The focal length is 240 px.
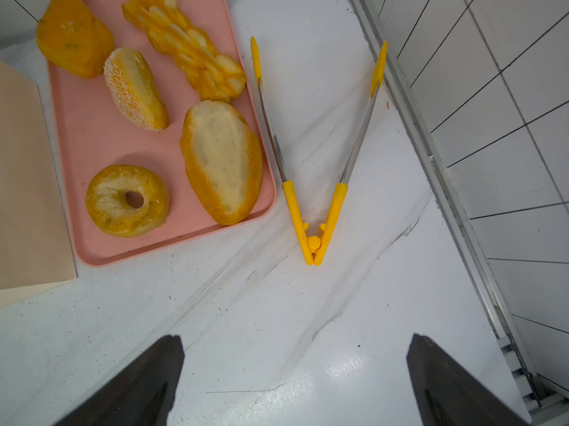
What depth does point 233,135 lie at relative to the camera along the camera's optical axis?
0.916 feet

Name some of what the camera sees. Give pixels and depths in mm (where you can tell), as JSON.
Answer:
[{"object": "pink tray", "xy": [73, 121], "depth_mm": 352}, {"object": "braided loaf", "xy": [191, 55], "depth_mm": 334}, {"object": "big bun", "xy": [222, 162], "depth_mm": 272}, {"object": "ring", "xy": [111, 206]}]

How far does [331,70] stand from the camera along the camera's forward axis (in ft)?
1.165

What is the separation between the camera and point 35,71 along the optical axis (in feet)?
1.215

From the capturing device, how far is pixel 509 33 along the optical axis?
24.9cm

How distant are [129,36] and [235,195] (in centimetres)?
29.6

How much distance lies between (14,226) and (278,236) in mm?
292

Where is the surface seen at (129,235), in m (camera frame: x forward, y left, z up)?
(0.295, 0.185, -0.025)

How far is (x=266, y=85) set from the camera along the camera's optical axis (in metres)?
0.355

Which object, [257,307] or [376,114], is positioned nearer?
[257,307]

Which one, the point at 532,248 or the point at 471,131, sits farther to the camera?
the point at 471,131

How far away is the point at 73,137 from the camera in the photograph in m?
0.349

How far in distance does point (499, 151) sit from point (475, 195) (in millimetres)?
64

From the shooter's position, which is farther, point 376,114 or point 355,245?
point 376,114

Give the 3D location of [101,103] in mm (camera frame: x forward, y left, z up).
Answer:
(354, 261, 146)

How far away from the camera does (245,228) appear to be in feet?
1.064

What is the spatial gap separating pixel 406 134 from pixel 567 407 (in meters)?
0.377

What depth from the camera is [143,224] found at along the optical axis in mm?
291
